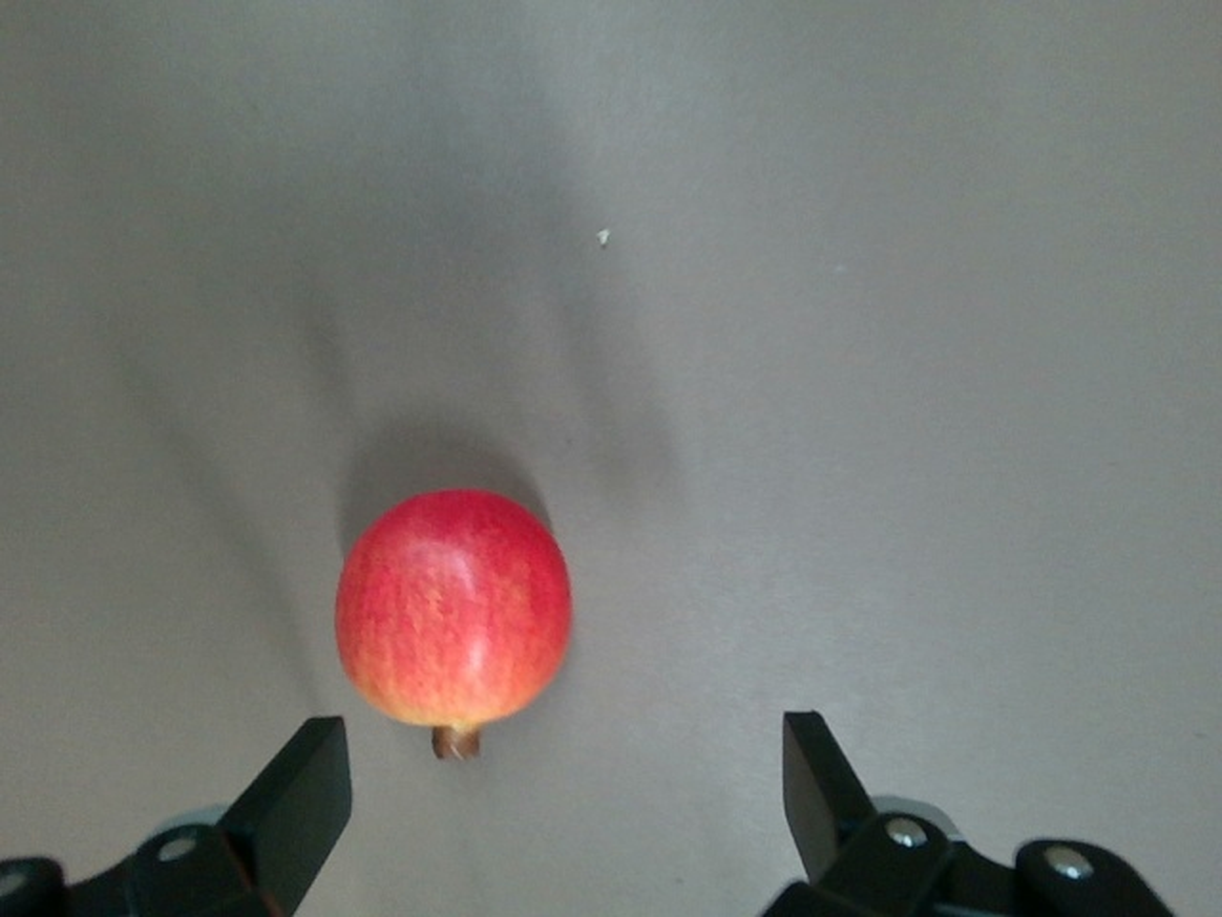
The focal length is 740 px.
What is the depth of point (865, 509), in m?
0.280
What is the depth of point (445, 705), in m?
0.218
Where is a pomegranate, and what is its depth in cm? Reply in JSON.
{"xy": [451, 602], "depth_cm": 21.3}
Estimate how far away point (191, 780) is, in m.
0.286
